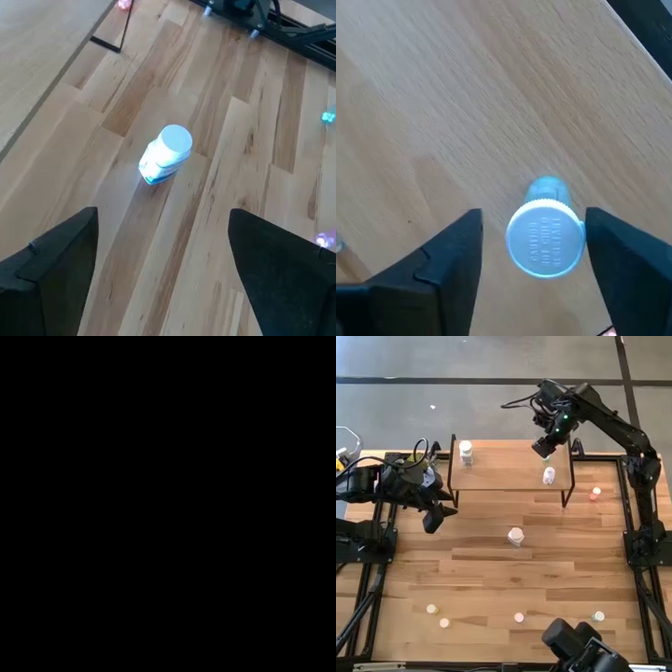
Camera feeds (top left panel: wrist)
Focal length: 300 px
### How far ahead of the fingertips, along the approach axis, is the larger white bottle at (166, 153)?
0.236 metres

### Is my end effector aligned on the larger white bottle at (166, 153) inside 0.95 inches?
no

